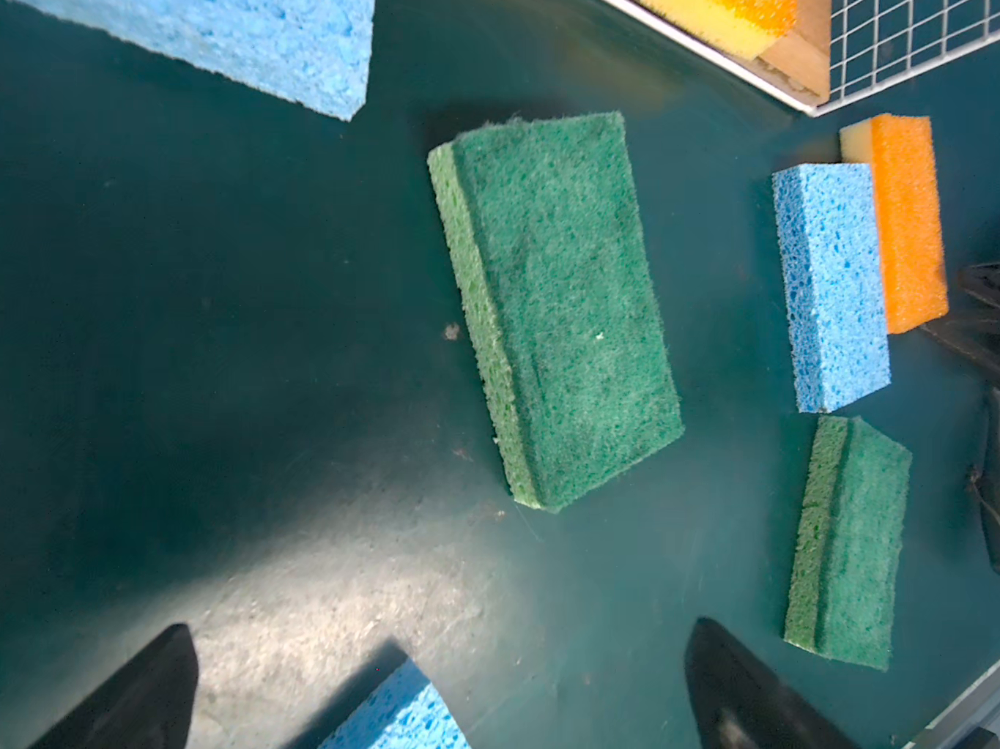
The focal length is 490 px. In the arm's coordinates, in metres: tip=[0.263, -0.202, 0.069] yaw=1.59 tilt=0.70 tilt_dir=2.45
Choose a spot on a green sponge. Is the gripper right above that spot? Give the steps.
Green sponge: at (535, 188)
Where the gripper would land: (348, 532)
Gap right in the image ≈ 0.052 m
Gap up in the image ≈ 0.097 m
Image right, in the arm's axes = (cos(yaw), sin(yaw)) = (cos(1.59), sin(1.59)) = (-0.019, 1.000)
Image up, in the arm's axes = (-sin(yaw), cos(yaw)) = (-1.000, -0.019)
Move = gap right × image right + gap up × image up = 0.052 × (-0.019, 1.000) + 0.097 × (-1.000, -0.019) = (-0.098, 0.050) m
Goal = tip + move = (0.263, -0.202) + (-0.098, 0.050) = (0.165, -0.152) m
Distance to move = √((-0.098)² + 0.050²) = 0.110 m
Lined up (within 0.02 m)? 0.110 ≥ 0.02, so no
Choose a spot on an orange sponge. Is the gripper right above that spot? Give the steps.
Orange sponge: at (891, 142)
Where the gripper would land: (348, 532)
Gap right in the image ≈ 0.305 m
Gap up in the image ≈ 0.161 m
Image right, in the arm's axes = (cos(yaw), sin(yaw)) = (cos(1.59), sin(1.59)) = (-0.019, 1.000)
Image up, in the arm's axes = (-sin(yaw), cos(yaw)) = (-1.000, -0.019)
Move = gap right × image right + gap up × image up = 0.305 × (-0.019, 1.000) + 0.161 × (-1.000, -0.019) = (-0.167, 0.302) m
Goal = tip + move = (0.263, -0.202) + (-0.167, 0.302) = (0.096, 0.100) m
Distance to move = √((-0.167)² + 0.302²) = 0.345 m
Lined up (within 0.02 m)? 0.345 ≥ 0.02, so no
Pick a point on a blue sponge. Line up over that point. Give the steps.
Blue sponge: at (823, 197)
Where the gripper would land: (348, 532)
Gap right in the image ≈ 0.240 m
Gap up in the image ≈ 0.124 m
Image right, in the arm's axes = (cos(yaw), sin(yaw)) = (cos(1.59), sin(1.59)) = (-0.019, 1.000)
Image up, in the arm's axes = (-sin(yaw), cos(yaw)) = (-1.000, -0.019)
Move = gap right × image right + gap up × image up = 0.240 × (-0.019, 1.000) + 0.124 × (-1.000, -0.019) = (-0.129, 0.238) m
Goal = tip + move = (0.263, -0.202) + (-0.129, 0.238) = (0.134, 0.036) m
Distance to move = √((-0.129)² + 0.238²) = 0.271 m
Lined up already (within 0.02 m)? 0.271 ≥ 0.02, so no
